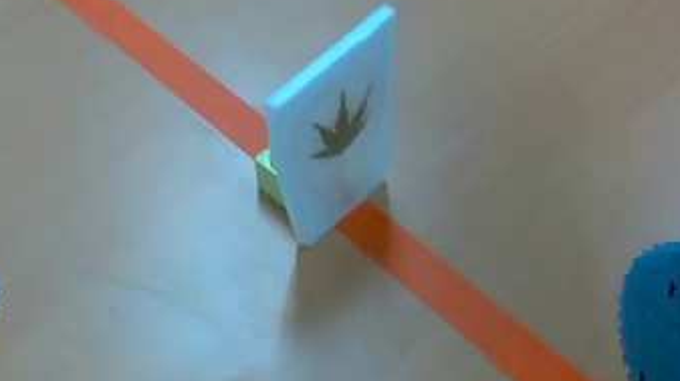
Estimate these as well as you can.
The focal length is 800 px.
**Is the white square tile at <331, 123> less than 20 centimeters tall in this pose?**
Yes.

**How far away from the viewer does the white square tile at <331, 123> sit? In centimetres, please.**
Somewhere near 27.4 centimeters.

